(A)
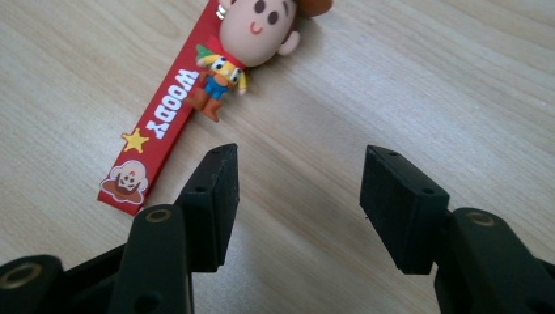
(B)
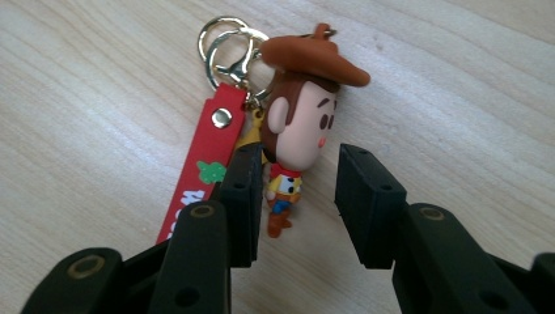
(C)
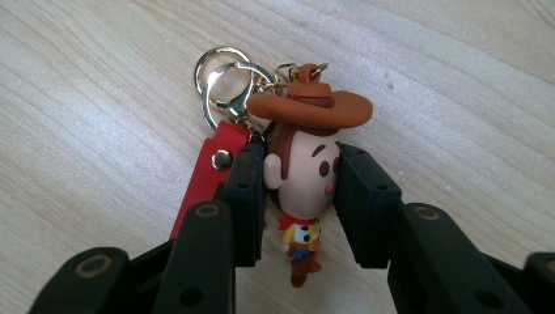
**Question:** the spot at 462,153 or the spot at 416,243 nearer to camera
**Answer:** spot at 416,243

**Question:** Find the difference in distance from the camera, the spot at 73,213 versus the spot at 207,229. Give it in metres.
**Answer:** 0.050

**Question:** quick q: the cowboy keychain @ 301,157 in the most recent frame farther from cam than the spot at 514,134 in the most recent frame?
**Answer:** No

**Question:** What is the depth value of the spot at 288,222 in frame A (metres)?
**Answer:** 0.126

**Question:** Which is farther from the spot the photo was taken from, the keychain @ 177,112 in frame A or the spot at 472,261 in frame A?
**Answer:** keychain @ 177,112 in frame A

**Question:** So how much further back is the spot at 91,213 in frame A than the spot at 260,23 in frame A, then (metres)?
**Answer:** 0.023

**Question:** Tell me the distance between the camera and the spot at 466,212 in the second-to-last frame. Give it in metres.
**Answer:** 0.120

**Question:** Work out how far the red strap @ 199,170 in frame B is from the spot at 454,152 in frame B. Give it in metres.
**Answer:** 0.106

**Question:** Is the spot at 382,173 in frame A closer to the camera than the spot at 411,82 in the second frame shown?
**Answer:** Yes

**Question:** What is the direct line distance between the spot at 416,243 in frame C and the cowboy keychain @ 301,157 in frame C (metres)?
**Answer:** 0.036

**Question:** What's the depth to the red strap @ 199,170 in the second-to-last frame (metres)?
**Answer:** 0.112

